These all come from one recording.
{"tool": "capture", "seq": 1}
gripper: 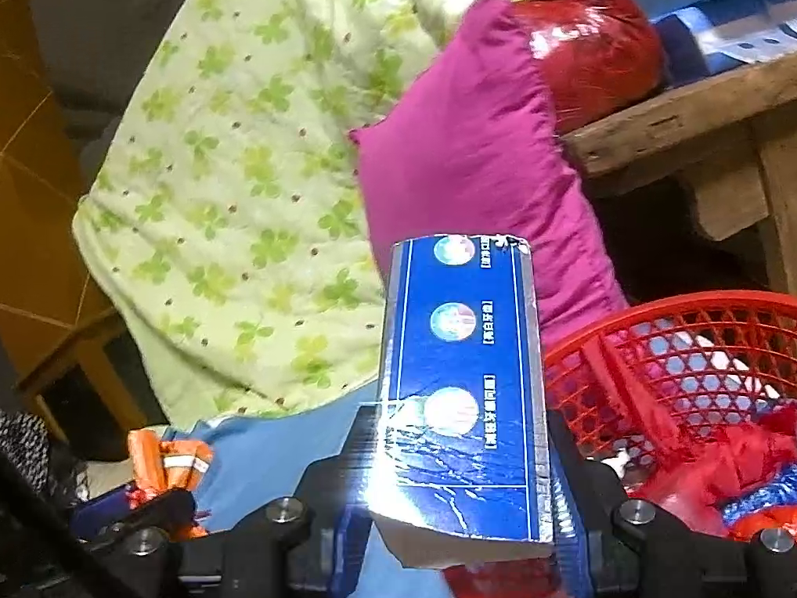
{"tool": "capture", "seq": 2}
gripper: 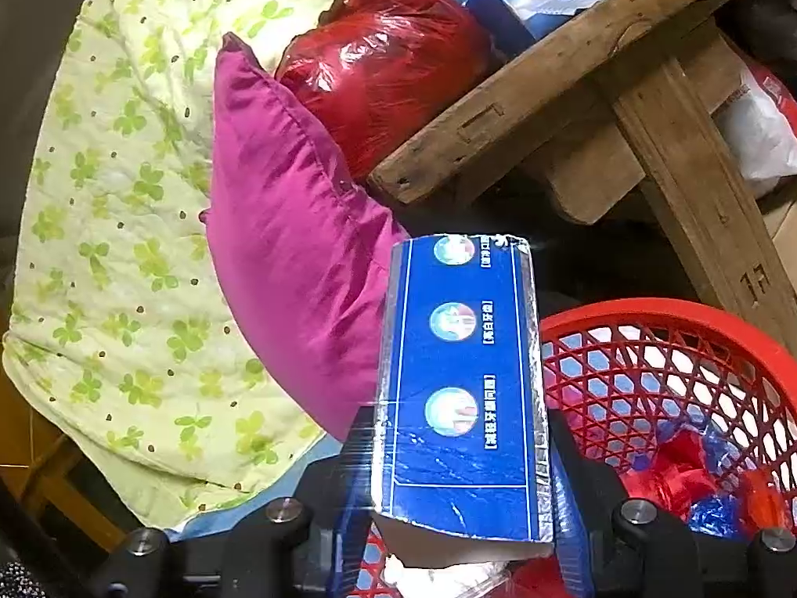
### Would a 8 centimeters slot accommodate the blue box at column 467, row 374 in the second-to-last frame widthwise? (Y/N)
Y

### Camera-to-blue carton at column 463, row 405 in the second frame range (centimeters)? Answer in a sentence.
The camera sees the blue carton at column 463, row 405 in the second frame at a depth of 10.6 centimeters.

